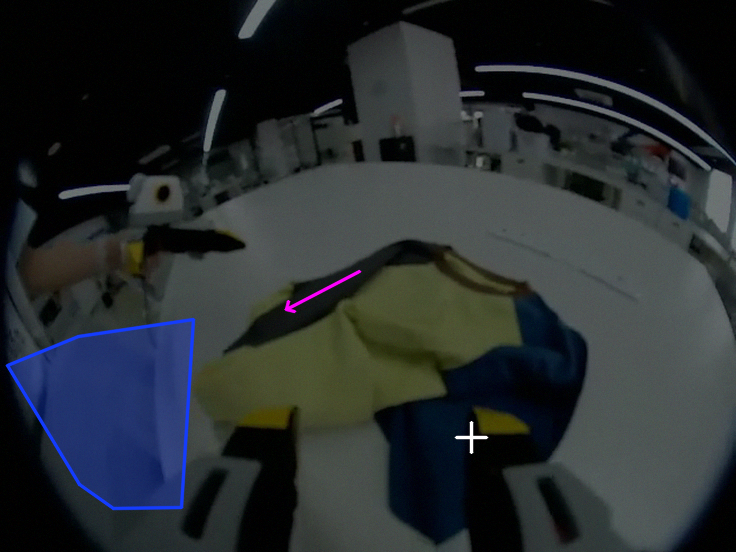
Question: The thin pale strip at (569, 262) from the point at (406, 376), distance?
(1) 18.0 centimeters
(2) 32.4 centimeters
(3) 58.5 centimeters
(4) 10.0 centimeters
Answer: 2

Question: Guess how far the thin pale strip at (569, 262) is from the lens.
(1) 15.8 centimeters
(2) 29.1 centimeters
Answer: 2

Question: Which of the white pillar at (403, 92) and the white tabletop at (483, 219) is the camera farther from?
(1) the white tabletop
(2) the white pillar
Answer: 2

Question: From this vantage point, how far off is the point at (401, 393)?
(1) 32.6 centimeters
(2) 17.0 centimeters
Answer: 2

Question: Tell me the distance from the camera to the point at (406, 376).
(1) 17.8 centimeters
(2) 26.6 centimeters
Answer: 1

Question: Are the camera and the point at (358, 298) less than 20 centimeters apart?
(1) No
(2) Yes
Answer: 1

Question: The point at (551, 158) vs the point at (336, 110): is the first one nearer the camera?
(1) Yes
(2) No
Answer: 1

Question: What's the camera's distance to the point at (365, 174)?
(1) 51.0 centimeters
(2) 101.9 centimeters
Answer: 2

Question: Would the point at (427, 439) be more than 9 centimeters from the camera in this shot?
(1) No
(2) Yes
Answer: 2

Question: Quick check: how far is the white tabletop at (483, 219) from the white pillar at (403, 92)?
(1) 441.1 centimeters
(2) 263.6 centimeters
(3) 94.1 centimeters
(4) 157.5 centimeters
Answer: 2

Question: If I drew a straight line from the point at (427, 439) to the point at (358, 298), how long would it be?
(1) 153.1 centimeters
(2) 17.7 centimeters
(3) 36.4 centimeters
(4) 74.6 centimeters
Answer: 2

